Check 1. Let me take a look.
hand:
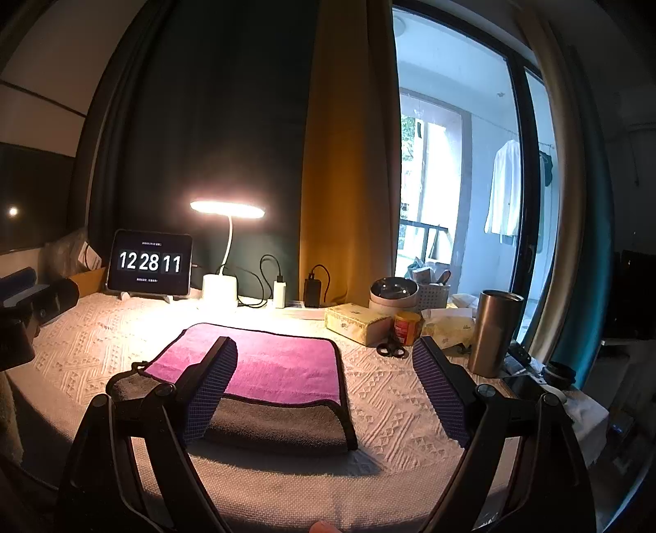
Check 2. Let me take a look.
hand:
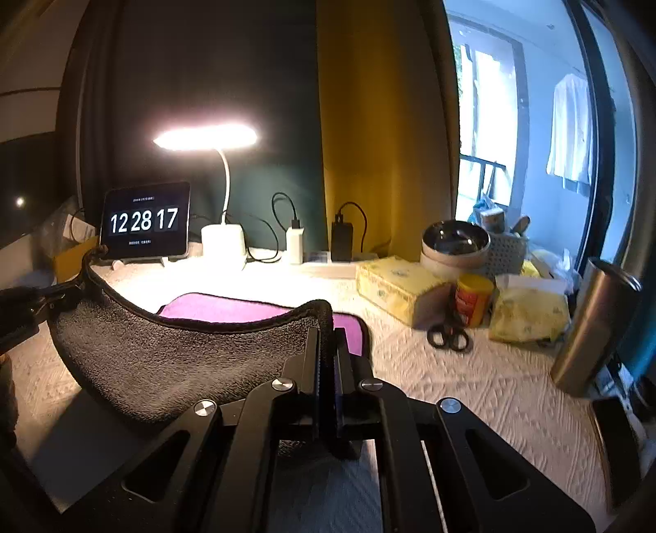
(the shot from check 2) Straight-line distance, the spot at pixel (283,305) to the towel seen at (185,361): 22.6 centimeters.
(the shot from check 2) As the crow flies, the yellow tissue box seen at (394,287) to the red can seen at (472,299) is 11.2 centimeters.
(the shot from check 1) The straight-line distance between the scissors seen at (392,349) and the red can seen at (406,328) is 5.4 centimeters.
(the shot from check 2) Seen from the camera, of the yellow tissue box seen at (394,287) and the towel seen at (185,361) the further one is the yellow tissue box.
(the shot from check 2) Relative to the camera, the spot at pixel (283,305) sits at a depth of 36.1 centimeters.
